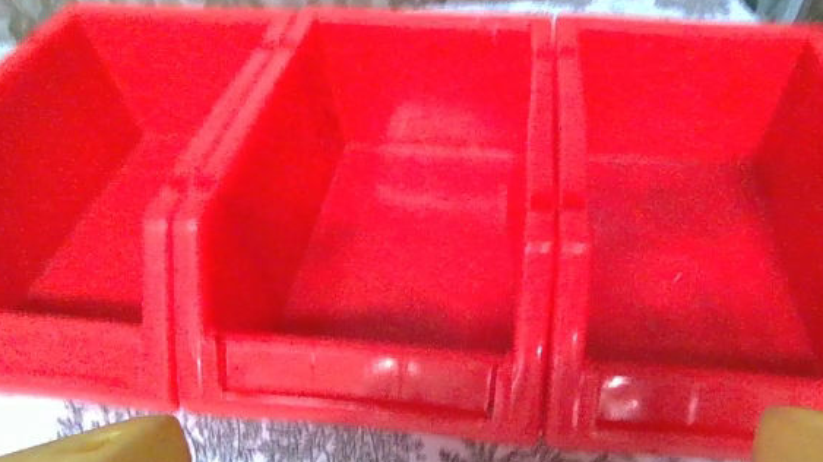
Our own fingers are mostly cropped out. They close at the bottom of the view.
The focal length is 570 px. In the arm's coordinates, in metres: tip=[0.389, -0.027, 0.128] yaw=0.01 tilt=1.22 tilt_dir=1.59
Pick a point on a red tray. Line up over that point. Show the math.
Red tray: pixel (744, 224)
Going straight down, the gripper lands: below the picture
Error right in the picture ≈ 0.133 m
Error up in the picture ≈ 0.151 m
Picture right, in the arm's axes = (cos(yaw), sin(yaw)) = (cos(0.01), sin(0.01)) = (1.000, 0.010)
Picture up, in the arm's axes = (-sin(yaw), cos(yaw)) = (-0.010, 1.000)
Move = error right × picture right + error up × picture up = 0.133 × (1.000, 0.010) + 0.151 × (-0.010, 1.000) = (0.131, 0.152) m
Goal = tip + move = (0.389, -0.027) + (0.131, 0.152) = (0.520, 0.125) m
Length of the move = √(0.131² + 0.152²) = 0.201 m
Lined up to begin with (within 0.02 m)? 0.201 ≥ 0.02, so no
